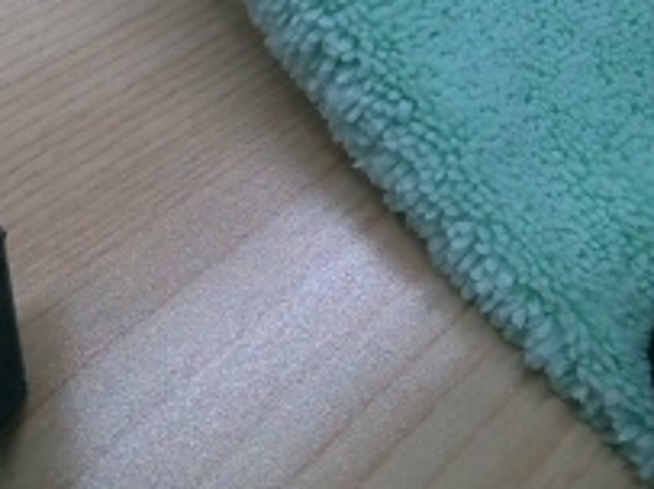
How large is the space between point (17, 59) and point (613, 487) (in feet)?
0.377

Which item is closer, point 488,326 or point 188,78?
point 488,326

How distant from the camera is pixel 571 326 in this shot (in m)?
0.091

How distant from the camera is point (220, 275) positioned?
10.4 cm

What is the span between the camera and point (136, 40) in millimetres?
123

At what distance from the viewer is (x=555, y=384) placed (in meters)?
0.093

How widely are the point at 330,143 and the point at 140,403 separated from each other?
5.1 cm

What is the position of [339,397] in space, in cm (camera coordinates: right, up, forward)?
(0.2, -2.1, 9.7)

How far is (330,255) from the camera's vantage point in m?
0.107

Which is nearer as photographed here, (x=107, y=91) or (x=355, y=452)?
(x=355, y=452)

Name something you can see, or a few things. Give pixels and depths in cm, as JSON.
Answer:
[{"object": "towel", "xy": [639, 78], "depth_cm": 11.0}]

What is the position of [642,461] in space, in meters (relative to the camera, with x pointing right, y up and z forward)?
(0.040, -0.028, 0.090)

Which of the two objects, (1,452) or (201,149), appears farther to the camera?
(201,149)

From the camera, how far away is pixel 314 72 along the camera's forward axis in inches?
4.06

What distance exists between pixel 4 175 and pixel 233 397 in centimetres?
5.2

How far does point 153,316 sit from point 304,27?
0.047 m

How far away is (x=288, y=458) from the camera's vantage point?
0.093 m

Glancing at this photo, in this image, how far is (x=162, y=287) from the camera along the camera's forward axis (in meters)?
0.103
